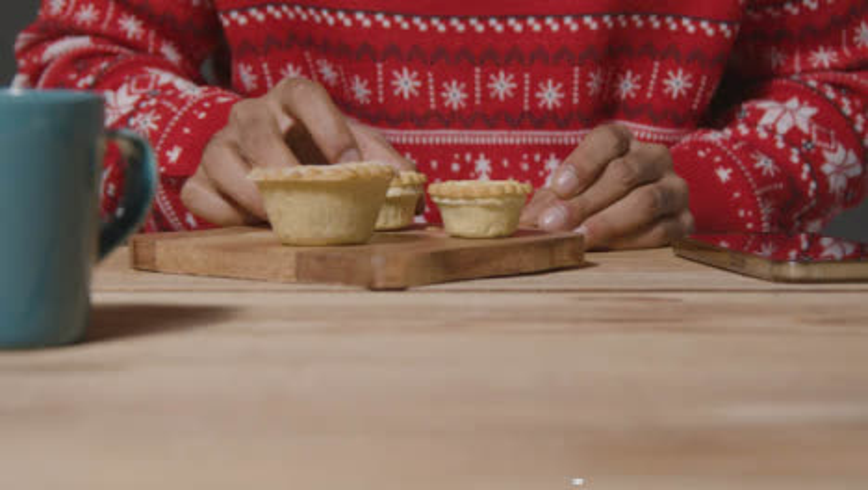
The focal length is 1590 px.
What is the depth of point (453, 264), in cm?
79.8
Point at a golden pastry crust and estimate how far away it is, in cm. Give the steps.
Location: (323, 173)
Edges: (247, 177), (392, 169)
Apparent size = sqrt((392 - 247)^2 + (177 - 169)^2) = 145 px
True size: about 7.6 cm
Depth = focal length * true size / apparent size = 1590 * 7.6 / 145 = 83.3 cm
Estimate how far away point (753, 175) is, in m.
1.18
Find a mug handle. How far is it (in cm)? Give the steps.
Location: (132, 190)
Edges: (104, 257), (140, 136)
Apparent size = sqrt((140 - 104)^2 + (257 - 136)^2) = 126 px
True size: about 5.2 cm
Depth = focal length * true size / apparent size = 1590 * 5.2 / 126 = 65.6 cm
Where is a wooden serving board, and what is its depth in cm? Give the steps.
Location: (357, 260)
Edges: (130, 257), (583, 257)
Apparent size = 583 - 130 = 453 px
True size: about 23.1 cm
Depth = focal length * true size / apparent size = 1590 * 23.1 / 453 = 81.1 cm
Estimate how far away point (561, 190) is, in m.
0.98
